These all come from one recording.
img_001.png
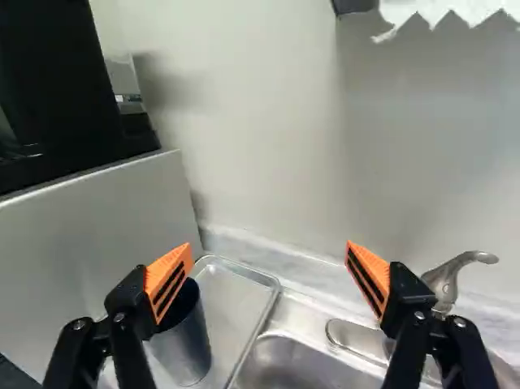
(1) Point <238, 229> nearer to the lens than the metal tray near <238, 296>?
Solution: nope
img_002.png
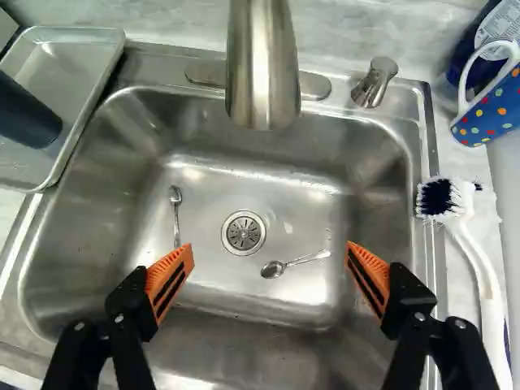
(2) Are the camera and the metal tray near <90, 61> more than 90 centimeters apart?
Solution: nope
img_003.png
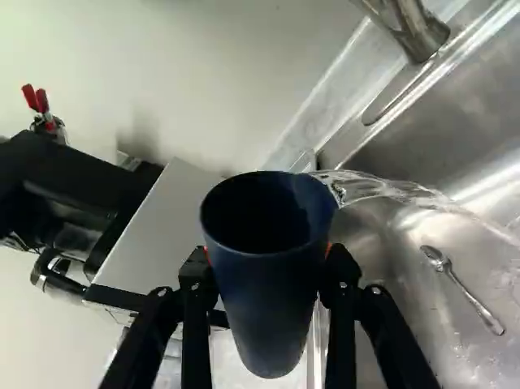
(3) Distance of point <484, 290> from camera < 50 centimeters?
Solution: yep
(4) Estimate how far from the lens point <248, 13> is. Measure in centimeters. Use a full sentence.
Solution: The depth at point <248, 13> is 34.9 centimeters.
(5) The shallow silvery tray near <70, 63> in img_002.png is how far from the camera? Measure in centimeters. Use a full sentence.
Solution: The shallow silvery tray near <70, 63> in img_002.png appears at a camera distance of 35.7 centimeters.
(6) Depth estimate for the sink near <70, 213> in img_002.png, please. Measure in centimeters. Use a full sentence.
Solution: As far as I can tell, the sink near <70, 213> in img_002.png is 32.0 centimeters from the camera.
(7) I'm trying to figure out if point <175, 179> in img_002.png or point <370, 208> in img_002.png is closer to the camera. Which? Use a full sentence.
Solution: Of point <175, 179> in img_002.png and point <370, 208> in img_002.png, the lower depth value goes to point <370, 208> in img_002.png.
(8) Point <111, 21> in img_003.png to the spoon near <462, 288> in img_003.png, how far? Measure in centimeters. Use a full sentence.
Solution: The segment joining point <111, 21> in img_003.png and the spoon near <462, 288> in img_003.png has a length of 81.2 centimeters.
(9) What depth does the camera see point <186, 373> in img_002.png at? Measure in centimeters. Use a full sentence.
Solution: Point <186, 373> in img_002.png appears at a camera distance of 23.8 centimeters.
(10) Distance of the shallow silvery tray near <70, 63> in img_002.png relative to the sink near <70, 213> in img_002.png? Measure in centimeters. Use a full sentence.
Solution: The actual distance between the sink near <70, 213> in img_002.png and the shallow silvery tray near <70, 63> in img_002.png is close to 29.5 centimeters.
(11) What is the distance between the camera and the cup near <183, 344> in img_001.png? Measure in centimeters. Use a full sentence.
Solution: The distance between the lens and the cup near <183, 344> in img_001.png is 25.8 centimeters.
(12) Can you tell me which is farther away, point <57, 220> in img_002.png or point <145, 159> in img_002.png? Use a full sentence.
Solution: In terms of distance to the camera, between point <57, 220> in img_002.png and point <145, 159> in img_002.png the larger belongs to point <145, 159> in img_002.png.
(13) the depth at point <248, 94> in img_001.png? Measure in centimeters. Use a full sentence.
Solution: The estimated depth of point <248, 94> in img_001.png from the camera is 36.6 centimeters.
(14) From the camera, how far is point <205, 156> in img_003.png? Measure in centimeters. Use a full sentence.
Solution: The distance between the lens and point <205, 156> in img_003.png is 61.2 centimeters.
